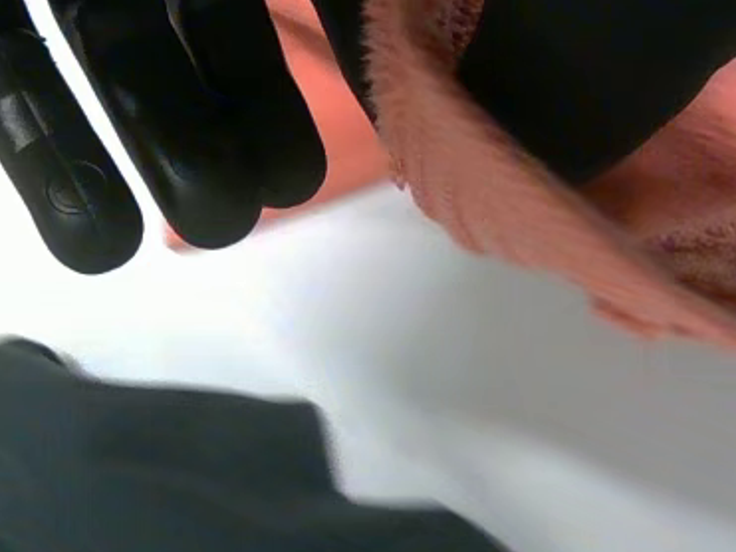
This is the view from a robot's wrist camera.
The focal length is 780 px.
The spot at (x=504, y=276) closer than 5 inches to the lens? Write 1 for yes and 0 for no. 0
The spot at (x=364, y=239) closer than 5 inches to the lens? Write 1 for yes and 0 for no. 0
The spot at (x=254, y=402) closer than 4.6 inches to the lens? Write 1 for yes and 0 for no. 0
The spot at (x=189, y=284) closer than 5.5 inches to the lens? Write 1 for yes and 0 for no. 0
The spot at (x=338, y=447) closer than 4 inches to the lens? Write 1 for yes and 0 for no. 0
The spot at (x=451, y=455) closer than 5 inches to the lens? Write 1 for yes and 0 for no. 0
